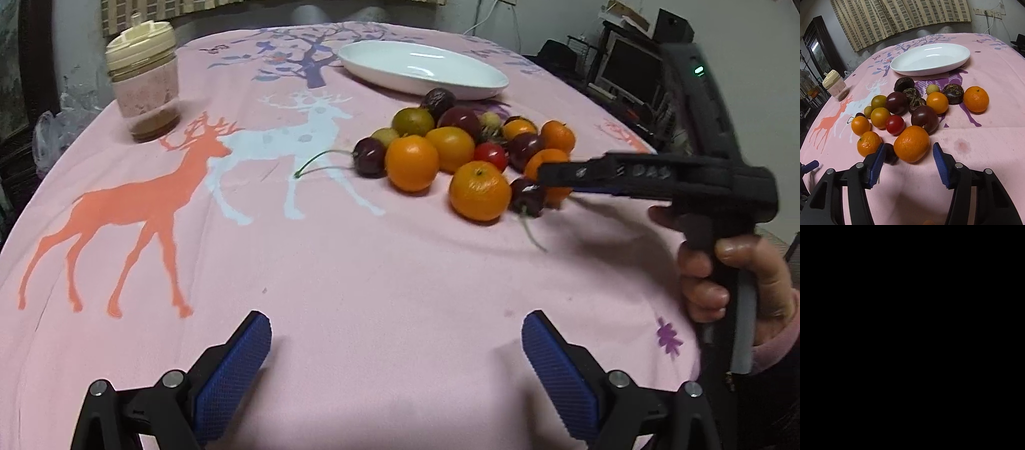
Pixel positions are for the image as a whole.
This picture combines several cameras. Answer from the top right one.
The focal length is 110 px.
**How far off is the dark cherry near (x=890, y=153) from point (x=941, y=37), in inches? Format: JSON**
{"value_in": 27.1}

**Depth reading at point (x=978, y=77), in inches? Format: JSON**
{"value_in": 7.9}

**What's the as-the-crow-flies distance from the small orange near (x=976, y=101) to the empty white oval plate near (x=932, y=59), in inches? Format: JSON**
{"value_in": 9.6}

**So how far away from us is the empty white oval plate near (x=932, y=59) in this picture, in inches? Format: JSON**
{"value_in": 12.5}

